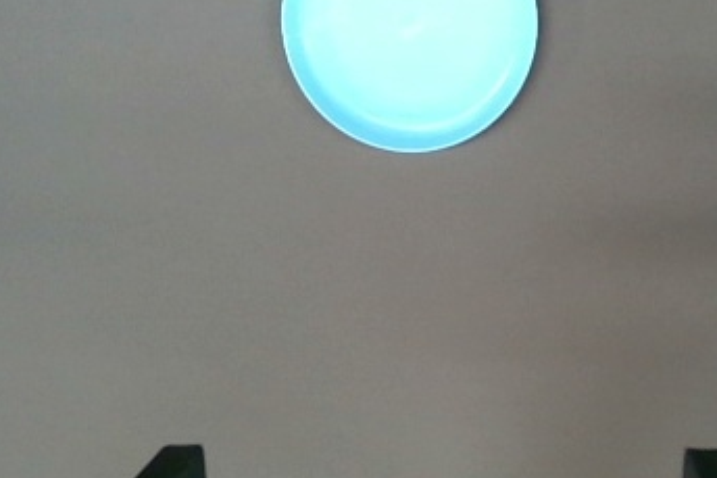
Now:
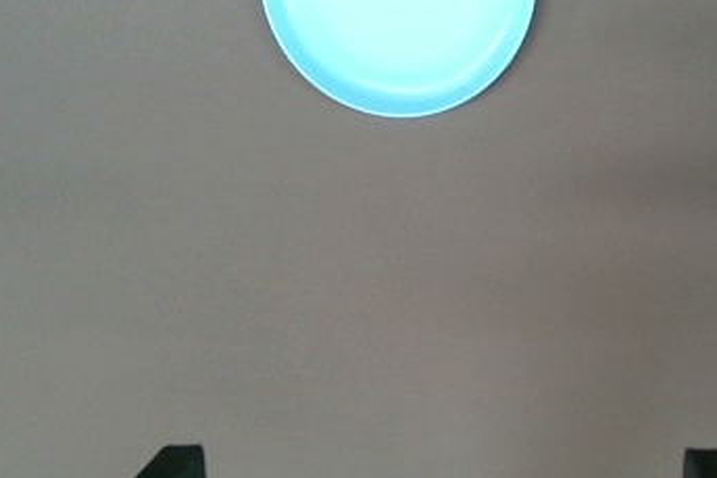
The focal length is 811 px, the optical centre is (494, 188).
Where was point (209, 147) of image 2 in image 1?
[226, 177]
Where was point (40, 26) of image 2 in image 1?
[75, 61]
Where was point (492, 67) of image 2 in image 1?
[495, 108]
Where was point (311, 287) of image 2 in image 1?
[318, 313]
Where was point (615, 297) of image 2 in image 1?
[608, 329]
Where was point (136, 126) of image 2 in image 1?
[159, 156]
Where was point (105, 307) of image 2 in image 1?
[119, 329]
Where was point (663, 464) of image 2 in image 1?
out of view
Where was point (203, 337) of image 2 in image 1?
[212, 360]
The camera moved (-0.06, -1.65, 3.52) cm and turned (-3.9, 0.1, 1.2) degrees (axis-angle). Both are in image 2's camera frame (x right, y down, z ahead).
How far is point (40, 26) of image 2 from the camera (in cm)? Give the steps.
Match in image 1: (75, 61)
Lens distortion: small
Without the rotation = (75, 61) rotated by (3.9, -0.1, -1.2) degrees = (65, 13)
Shift in x = 65 - 40 = 25 px
Pixels from centre = 65 - 494 = -429 px
Depth = (focal length · move right - pixels from centre · move ahead) / shift = (811 · (-0.06) - (-429) · 3.52) / 25 = (-48.66 - (-1510.08)) / 25 = 1461.42 / 25 = 58.5 cm
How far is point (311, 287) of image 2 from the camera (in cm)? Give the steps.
Match in image 1: (318, 313)
Lens distortion: small
Without the rotation = (318, 313) rotated by (3.9, -0.1, -1.2) degrees = (320, 261)
Shift in y = 261 - 287 = -26 px
Pixels from centre = 261 - 188 = 73 px
Depth = (focal length · move down - pixels from centre · move ahead) / shift = (811 · (-1.65) - 73 · 3.52) / (-26) = (-1338.15 - 256.96) / (-26) = -1595.11 / (-26) = 61.4 cm
